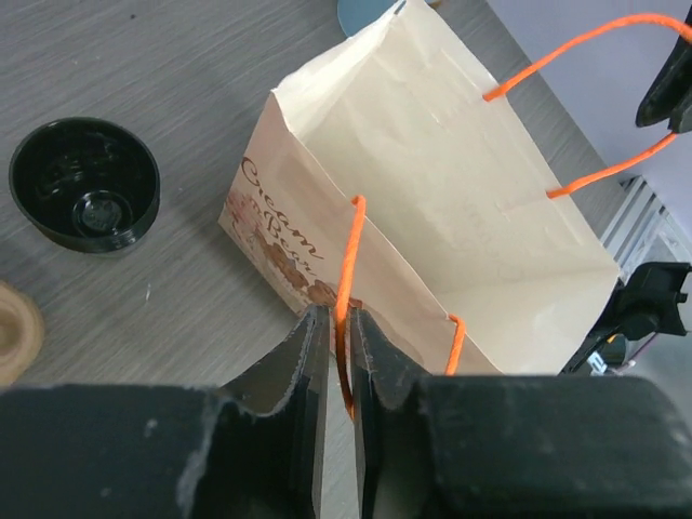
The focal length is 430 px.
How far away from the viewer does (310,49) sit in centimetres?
52.8

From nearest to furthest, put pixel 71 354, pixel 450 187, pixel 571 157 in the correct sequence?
pixel 450 187
pixel 71 354
pixel 571 157

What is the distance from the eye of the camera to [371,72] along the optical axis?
0.980ft

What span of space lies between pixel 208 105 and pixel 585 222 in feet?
1.276

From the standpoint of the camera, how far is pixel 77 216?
1.181 ft

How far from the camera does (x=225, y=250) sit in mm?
441

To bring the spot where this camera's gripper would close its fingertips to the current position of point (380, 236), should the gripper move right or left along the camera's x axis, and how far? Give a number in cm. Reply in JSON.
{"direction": "right", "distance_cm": 2.0}

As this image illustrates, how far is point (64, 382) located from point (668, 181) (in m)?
0.922

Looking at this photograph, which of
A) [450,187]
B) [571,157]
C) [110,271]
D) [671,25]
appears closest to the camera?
[671,25]

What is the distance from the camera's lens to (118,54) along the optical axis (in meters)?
0.434

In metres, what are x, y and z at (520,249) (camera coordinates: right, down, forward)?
(0.129, -0.009, 0.313)

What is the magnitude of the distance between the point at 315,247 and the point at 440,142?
120 mm

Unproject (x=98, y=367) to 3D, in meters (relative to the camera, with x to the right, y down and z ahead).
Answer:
(-0.222, 0.094, 0.377)

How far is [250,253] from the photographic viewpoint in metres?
0.426

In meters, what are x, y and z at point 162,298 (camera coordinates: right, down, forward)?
(-0.178, 0.036, 0.408)

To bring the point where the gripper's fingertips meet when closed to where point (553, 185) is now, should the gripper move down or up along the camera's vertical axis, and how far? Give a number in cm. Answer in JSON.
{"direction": "up", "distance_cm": 6.6}

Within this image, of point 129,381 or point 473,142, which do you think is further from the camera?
point 129,381

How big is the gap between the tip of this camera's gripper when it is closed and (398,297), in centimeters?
10.7

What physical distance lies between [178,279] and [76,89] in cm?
21.2

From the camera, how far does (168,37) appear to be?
1.504 feet

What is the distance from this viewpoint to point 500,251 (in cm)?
33.1

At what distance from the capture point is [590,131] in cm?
71.3

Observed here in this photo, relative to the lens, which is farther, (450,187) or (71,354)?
(71,354)

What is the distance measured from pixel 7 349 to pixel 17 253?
0.097m

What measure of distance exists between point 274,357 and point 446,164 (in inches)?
10.07

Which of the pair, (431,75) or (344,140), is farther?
(344,140)

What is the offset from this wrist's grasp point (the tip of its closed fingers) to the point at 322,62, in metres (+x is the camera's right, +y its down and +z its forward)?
(-0.009, -0.123, 0.072)
